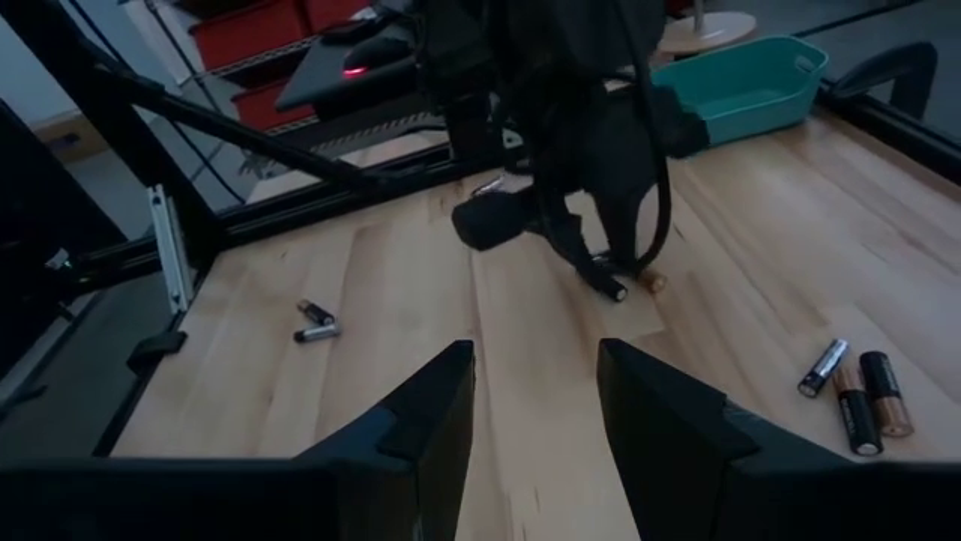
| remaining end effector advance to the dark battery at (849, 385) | 137 millimetres. |
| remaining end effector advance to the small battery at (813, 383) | 146 millimetres. |
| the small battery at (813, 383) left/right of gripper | Right. |
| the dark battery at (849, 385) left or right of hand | Right. |
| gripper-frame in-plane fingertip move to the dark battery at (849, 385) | Right by 194 millimetres / down by 99 millimetres. |
